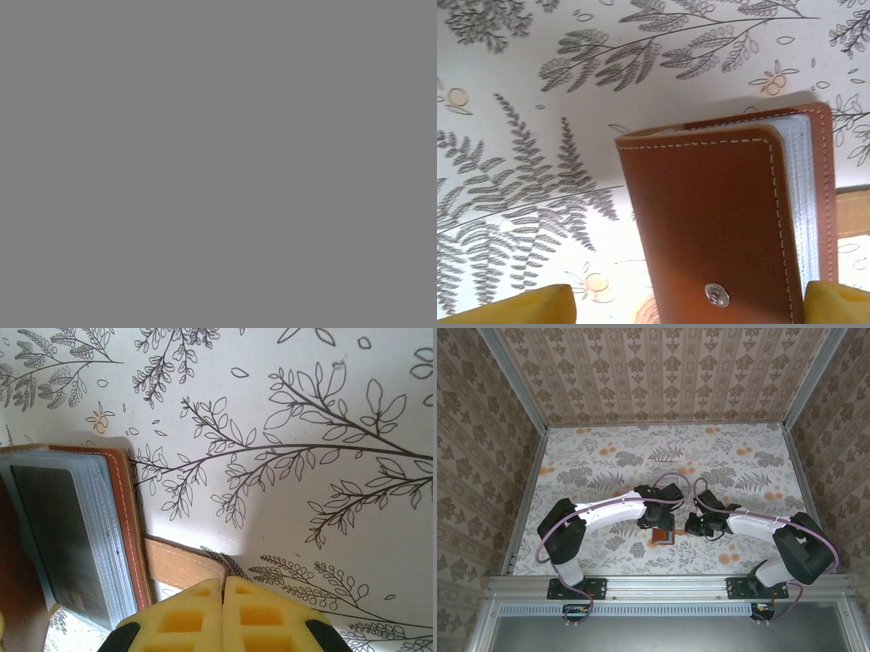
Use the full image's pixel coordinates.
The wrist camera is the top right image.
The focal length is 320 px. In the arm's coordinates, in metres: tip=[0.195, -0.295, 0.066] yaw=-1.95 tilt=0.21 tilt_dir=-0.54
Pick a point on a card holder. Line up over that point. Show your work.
Card holder: pixel (712, 230)
Spot straight below the gripper: (685, 263)
Gap right in the image ≈ 0.008 m
Gap up in the image ≈ 0.016 m
Image right, in the arm's axes = (cos(yaw), sin(yaw)) = (cos(-1.95), sin(-1.95)) = (-0.370, -0.929)
Image up, in the arm's axes = (-sin(yaw), cos(yaw)) = (0.929, -0.370)
Move = gap right · image right + gap up · image up = 0.008 · (-0.370, -0.929) + 0.016 · (0.929, -0.370) = (0.012, -0.013) m
Target = tip + move = (0.195, -0.295) + (0.012, -0.013) = (0.207, -0.308) m
Distance to move = √(0.012² + (-0.013)²) = 0.018 m
Lined up before the move (within 0.02 m)? 0.018 < 0.02, so yes
